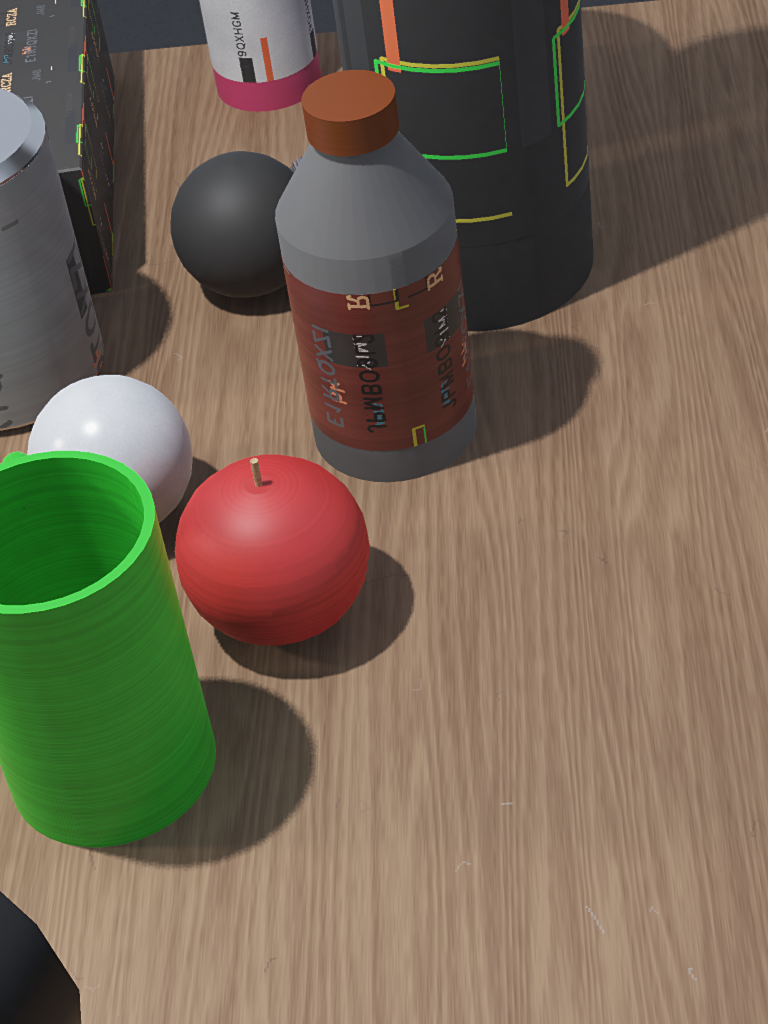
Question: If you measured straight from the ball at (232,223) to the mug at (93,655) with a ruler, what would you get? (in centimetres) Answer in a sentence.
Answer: I'd say 25.5 cm.

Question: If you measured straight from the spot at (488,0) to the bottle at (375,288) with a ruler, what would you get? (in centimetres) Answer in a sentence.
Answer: I'd say 10.7 cm.

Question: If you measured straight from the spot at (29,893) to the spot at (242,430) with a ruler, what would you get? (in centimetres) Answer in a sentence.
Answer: I'd say 21.0 cm.

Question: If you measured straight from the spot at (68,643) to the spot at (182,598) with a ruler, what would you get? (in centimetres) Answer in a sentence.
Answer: I'd say 13.6 cm.

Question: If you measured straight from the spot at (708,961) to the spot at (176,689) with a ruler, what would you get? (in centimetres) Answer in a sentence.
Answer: I'd say 17.1 cm.

